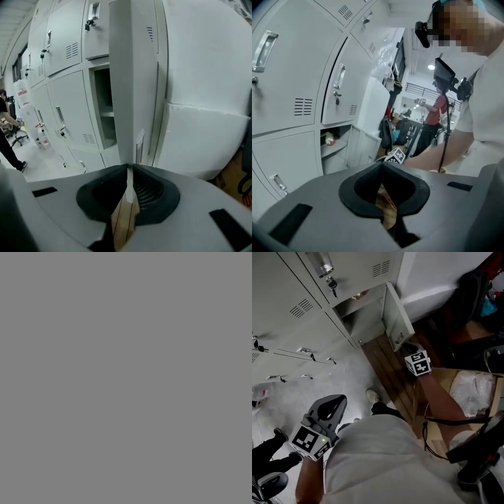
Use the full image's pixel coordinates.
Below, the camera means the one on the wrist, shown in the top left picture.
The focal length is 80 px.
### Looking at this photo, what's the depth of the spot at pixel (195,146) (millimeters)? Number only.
256

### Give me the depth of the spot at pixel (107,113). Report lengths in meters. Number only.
0.404

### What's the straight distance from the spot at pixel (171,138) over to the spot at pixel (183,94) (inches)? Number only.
6.2

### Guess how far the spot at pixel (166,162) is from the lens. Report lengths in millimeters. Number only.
325

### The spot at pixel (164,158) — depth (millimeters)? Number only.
317

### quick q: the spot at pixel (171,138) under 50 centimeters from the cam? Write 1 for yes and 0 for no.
1

